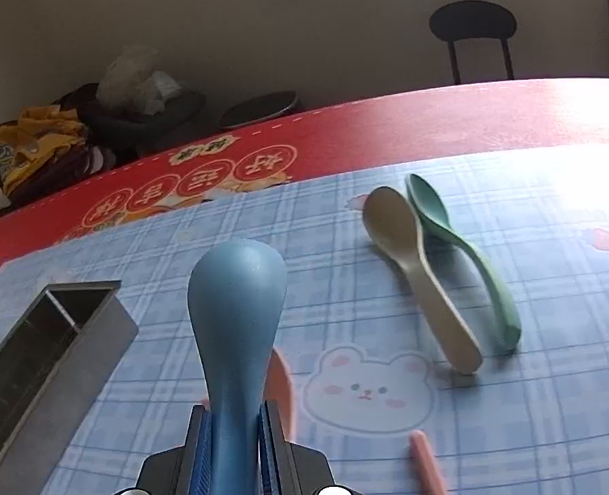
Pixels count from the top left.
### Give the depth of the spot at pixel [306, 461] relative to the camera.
8.7 centimeters

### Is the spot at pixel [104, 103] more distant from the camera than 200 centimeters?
No

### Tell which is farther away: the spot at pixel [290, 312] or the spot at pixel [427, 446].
The spot at pixel [290, 312]

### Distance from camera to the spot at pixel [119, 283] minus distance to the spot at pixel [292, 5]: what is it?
-80.8 centimeters

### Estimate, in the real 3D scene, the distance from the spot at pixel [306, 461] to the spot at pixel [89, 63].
144.9 centimeters

